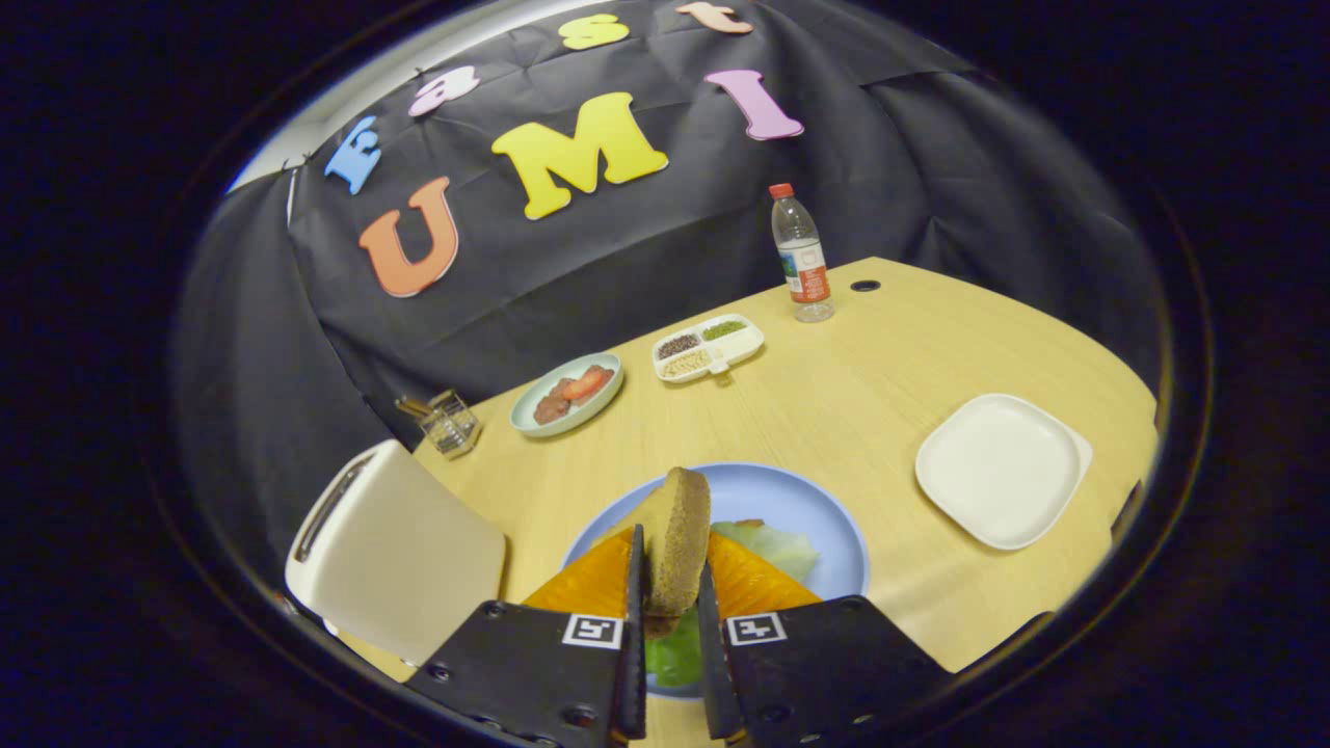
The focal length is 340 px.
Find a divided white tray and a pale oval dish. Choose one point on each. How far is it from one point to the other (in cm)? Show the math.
Divided white tray: at (709, 347), depth ≈ 48.8 cm
Pale oval dish: at (566, 395), depth ≈ 50.8 cm
Difference in the image plane ≈ 23.5 cm
Depth difference = 50.8 − 48.8 = 2.0 cm
Straight-line distance = √(difference in the image plane² + depth difference²) = √(23.5² + 2.0²) = 23.6 cm
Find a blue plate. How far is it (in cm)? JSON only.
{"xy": [810, 508], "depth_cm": 19.3}
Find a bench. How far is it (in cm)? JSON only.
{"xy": [853, 395], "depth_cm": 29.8}
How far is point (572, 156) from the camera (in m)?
0.582
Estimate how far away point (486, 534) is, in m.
0.237
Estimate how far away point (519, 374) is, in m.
0.782
